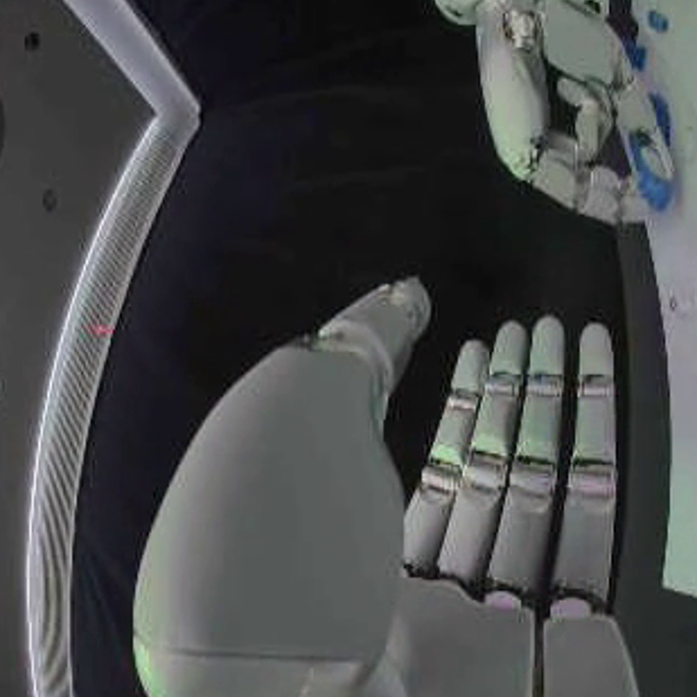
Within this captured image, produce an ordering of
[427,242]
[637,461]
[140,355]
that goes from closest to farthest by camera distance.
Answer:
[637,461], [427,242], [140,355]

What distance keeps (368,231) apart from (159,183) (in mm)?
1160

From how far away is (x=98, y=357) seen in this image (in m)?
1.09

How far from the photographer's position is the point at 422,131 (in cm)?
86.2

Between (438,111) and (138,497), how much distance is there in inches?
55.06

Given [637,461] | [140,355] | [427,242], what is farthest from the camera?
[140,355]

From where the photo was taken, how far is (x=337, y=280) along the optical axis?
0.80 m

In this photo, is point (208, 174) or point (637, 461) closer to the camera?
point (637, 461)

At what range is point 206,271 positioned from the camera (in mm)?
1002

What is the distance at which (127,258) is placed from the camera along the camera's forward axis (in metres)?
1.19

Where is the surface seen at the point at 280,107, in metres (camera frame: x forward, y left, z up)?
(1.179, 0.299, 0.836)

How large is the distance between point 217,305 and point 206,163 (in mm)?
690

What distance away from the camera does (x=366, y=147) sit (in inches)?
36.31

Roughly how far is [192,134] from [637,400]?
1.91 m

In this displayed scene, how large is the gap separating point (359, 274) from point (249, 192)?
563 millimetres

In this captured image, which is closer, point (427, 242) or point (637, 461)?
point (637, 461)

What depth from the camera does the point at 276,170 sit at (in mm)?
1039

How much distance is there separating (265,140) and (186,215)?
40.6 centimetres

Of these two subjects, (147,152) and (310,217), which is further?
(147,152)

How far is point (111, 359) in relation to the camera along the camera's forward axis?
1100 mm

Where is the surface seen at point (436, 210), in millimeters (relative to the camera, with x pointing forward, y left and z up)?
(755, -223, 291)

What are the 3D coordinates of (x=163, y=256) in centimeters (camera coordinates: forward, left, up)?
(114.4, 76.7, 32.3)

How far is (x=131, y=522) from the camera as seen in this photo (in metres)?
0.82
